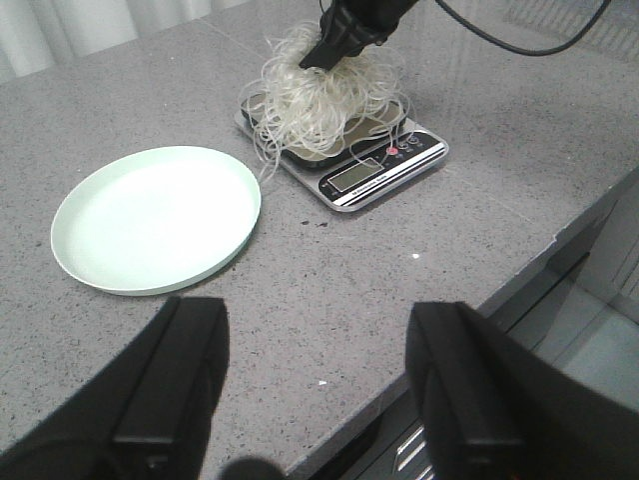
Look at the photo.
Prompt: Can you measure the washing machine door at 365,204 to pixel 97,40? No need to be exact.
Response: No washing machine door visible.

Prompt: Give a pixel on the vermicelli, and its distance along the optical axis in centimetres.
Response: 319,95, 46 centimetres

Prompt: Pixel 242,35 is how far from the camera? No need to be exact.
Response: 74 centimetres.

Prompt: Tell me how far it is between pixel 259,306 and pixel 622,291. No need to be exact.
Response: 121 centimetres.

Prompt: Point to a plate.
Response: 155,221

